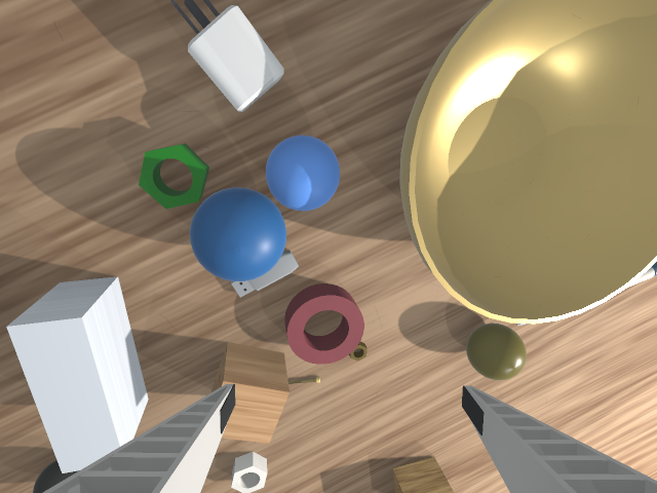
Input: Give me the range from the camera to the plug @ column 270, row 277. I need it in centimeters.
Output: Around 23.9 centimeters
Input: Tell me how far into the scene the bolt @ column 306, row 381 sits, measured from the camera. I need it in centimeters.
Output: Around 27.6 centimeters
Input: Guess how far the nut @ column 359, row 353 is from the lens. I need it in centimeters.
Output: Around 27.8 centimeters
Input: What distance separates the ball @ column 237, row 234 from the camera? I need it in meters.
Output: Around 0.180 meters
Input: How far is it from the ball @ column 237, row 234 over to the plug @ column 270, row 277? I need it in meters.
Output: Around 0.065 meters
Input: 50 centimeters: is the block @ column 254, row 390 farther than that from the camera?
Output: No
